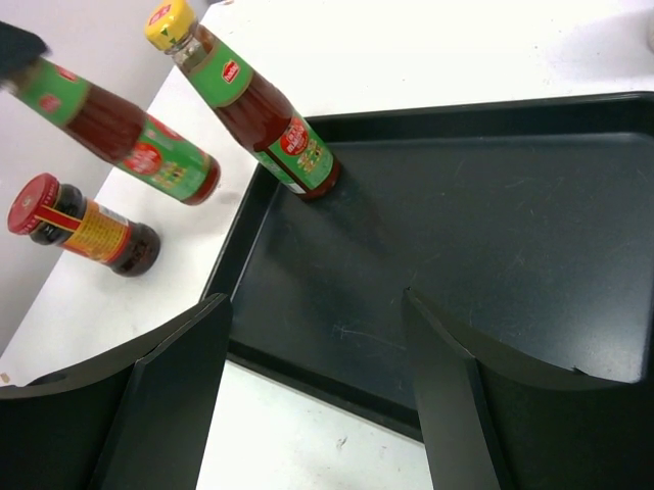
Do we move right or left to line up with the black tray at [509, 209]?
right
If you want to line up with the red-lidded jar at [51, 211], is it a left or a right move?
left
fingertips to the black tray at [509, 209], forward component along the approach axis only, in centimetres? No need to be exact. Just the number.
12
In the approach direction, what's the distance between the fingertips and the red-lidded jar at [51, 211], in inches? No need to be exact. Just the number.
7
